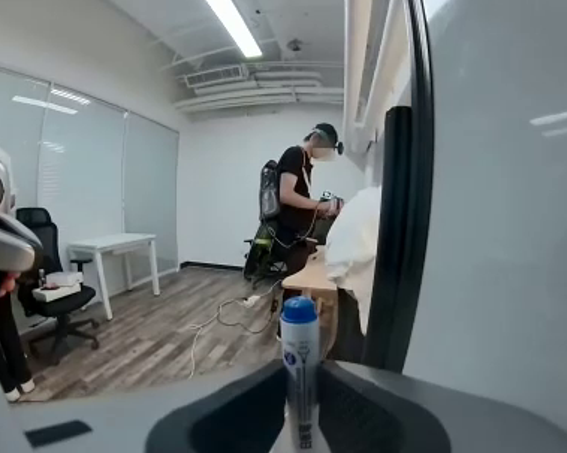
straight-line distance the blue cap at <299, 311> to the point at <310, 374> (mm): 32
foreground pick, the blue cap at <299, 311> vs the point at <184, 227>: blue cap at <299, 311>
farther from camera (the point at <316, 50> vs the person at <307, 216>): point at <316, 50>
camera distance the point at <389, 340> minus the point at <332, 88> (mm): -2553
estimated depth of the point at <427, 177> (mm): 106
